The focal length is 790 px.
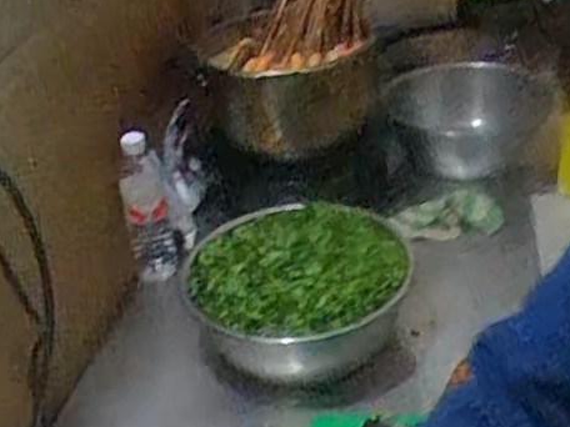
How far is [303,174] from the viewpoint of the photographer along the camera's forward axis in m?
1.383

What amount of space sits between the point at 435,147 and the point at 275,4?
363mm

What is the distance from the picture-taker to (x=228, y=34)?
122.4cm

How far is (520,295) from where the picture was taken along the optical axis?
1.309 metres

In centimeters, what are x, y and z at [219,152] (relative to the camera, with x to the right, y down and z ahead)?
(-10.7, -9.9, 129.3)

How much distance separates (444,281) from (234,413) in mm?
413

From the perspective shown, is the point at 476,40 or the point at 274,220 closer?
the point at 274,220

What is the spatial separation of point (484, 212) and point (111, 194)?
1.903ft

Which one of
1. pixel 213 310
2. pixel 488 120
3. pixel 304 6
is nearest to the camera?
pixel 213 310

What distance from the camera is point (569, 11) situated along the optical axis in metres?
2.155

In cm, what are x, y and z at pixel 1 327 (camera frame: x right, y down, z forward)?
(-33.0, 13.3, 93.6)

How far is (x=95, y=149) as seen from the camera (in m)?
1.073

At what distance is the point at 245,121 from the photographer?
124.5cm

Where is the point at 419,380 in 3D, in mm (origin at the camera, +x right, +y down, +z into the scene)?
(173, 214, 1022)

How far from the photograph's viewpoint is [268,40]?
1257 mm

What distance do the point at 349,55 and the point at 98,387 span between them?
619 mm

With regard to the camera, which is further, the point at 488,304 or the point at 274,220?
the point at 488,304

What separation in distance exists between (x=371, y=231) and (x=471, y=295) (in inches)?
10.16

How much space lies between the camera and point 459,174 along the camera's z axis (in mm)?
1372

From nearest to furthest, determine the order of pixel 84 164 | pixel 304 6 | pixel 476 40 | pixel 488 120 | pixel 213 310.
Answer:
pixel 213 310 < pixel 84 164 < pixel 304 6 < pixel 488 120 < pixel 476 40

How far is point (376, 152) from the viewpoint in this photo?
4.309 feet

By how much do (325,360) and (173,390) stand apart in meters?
0.192

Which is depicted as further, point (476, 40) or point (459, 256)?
point (476, 40)
